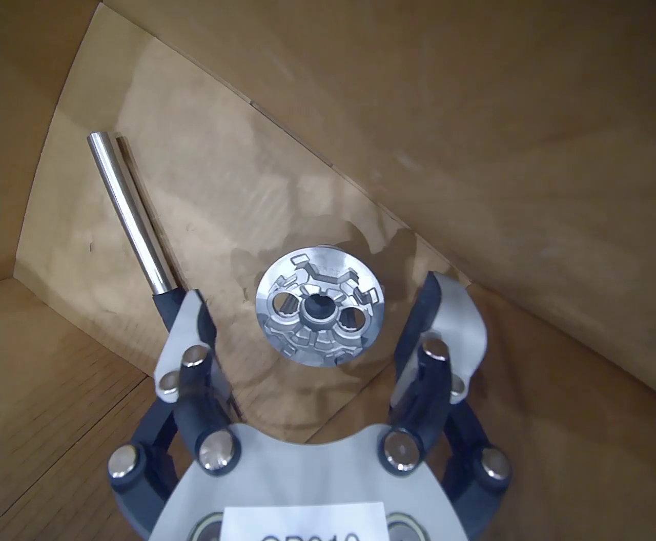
Q1. If the image were flipped only top to bottom, which side of the round metal gear-like disc would the black handle be on, right or left? Return JSON.
A1. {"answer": "left"}

Q2. Which side of the round metal gear-like disc would I tap, right or left as seen in the image, to move it farther from the black handle? Return JSON.
A2. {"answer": "left"}

